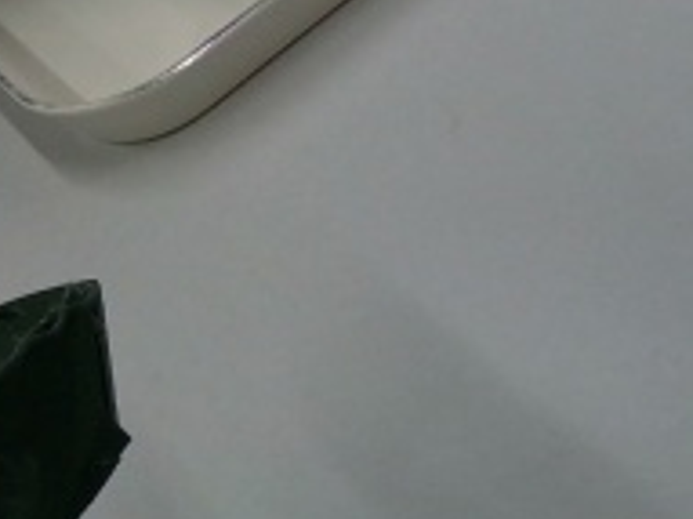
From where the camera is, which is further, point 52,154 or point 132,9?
point 132,9

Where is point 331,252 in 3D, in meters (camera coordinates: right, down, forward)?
(-0.002, -0.001, 0.153)

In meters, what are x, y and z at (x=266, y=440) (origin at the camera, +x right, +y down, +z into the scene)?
(-0.013, 0.030, 0.134)

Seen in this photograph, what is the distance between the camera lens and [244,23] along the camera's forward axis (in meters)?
0.176

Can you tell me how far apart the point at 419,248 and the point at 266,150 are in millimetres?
48

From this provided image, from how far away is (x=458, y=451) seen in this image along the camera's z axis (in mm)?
122

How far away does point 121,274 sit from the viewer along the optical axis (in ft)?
0.551

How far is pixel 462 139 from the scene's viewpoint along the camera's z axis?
15.9 centimetres

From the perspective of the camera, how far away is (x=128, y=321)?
0.159 meters

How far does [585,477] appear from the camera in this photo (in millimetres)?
113

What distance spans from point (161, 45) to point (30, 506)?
15.5cm

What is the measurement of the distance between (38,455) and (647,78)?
13.0cm

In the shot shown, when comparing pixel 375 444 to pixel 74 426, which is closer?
pixel 74 426

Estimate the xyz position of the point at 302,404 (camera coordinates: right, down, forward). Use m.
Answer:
(-0.007, 0.025, 0.136)

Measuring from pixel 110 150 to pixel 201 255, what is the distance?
0.154 ft

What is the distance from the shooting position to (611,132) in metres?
0.148

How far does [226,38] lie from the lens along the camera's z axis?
0.574 ft

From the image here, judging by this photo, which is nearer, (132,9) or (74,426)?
(74,426)

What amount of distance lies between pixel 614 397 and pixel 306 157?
0.084m

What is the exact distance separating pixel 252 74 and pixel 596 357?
0.111 m

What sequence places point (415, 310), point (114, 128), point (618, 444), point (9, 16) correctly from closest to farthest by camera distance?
point (618, 444) < point (415, 310) < point (114, 128) < point (9, 16)

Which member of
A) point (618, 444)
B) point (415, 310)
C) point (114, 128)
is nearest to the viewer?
point (618, 444)

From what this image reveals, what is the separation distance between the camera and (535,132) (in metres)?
0.154
